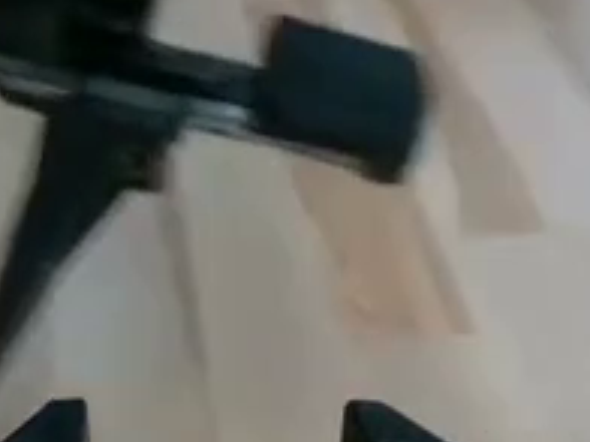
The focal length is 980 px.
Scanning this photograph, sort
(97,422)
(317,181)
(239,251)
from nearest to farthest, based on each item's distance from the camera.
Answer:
(97,422) → (239,251) → (317,181)

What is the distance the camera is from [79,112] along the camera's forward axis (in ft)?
0.70

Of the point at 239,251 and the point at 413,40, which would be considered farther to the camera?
the point at 413,40

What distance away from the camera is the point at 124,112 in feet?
0.71

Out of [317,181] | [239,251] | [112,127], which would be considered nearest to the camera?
[112,127]

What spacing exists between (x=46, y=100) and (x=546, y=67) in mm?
284

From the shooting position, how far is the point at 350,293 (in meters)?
0.33

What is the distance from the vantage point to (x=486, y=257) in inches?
13.80

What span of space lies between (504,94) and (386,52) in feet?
0.74

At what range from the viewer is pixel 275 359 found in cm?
29.9

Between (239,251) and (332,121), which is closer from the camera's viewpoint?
(332,121)

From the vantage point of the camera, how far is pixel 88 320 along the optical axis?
0.983 ft

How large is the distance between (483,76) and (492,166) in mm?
67

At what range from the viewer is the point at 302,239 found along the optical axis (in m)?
0.34

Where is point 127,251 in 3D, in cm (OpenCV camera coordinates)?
(-5.7, 1.0, 32.8)

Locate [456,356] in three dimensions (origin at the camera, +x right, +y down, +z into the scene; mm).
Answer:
(48, 42, 312)

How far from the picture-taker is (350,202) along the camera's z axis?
365mm

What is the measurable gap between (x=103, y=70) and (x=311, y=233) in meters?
0.14

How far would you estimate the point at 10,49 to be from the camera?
0.22 meters

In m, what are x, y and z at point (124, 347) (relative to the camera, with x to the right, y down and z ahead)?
(-0.052, 0.038, 0.293)

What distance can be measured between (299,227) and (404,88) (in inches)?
5.36

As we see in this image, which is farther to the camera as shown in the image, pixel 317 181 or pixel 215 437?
pixel 317 181

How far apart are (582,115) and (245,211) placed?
0.528ft
